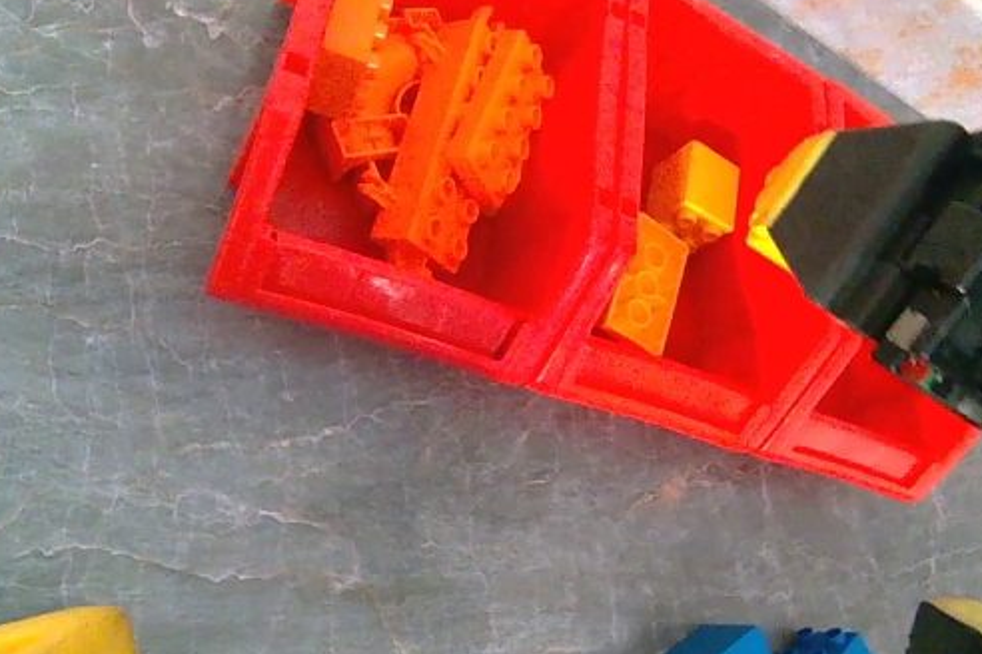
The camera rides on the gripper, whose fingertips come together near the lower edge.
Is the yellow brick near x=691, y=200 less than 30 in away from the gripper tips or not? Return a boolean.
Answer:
true
